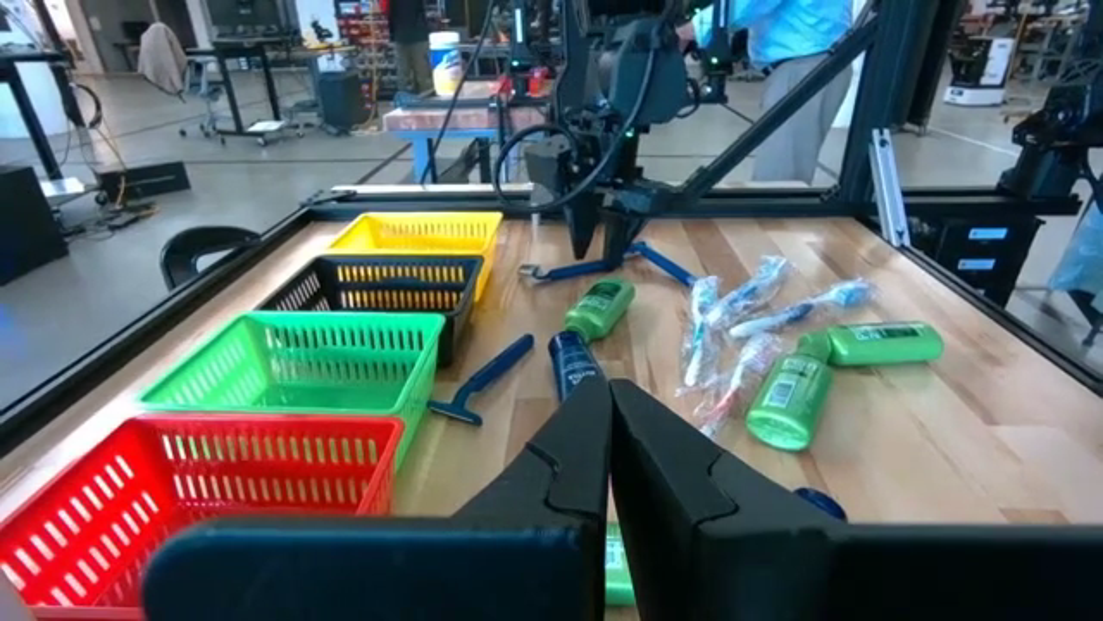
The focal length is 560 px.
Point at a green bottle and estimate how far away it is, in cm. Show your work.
Location: (783, 414)
Edge pixels: (768, 379), (823, 398)
Span in pixels = √((823 − 768)² + (398 − 379)²) = 58 px
Physical span ≈ 3.5 cm
Depth = focal length × physical span ÷ span in pixels = 560 × 3.5 ÷ 58 = 33.8 cm
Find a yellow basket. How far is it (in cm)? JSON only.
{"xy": [445, 233], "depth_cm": 60.9}
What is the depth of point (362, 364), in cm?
40.7
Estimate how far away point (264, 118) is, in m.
4.846
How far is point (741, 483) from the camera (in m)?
0.066
